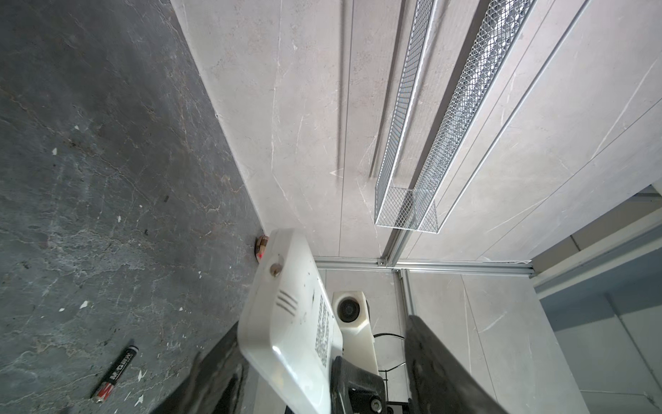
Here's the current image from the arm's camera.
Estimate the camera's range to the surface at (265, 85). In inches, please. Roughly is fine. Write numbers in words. Fifteen inches.
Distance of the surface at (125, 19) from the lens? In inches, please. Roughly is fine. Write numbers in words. Nine inches.
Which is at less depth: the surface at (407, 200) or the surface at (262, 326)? The surface at (262, 326).
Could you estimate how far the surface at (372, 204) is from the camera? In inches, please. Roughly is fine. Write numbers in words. Twenty-five inches.
